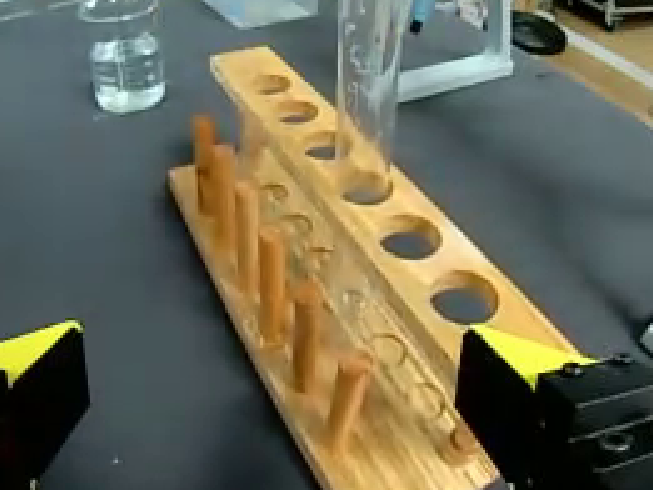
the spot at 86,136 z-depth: 36.1 cm.
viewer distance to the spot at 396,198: 19.0 cm.
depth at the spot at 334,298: 24.1 cm.
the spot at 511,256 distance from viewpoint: 29.2 cm.
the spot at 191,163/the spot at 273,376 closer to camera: The spot at 273,376.
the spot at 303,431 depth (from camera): 19.9 cm.
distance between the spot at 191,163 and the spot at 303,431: 20.8 cm.
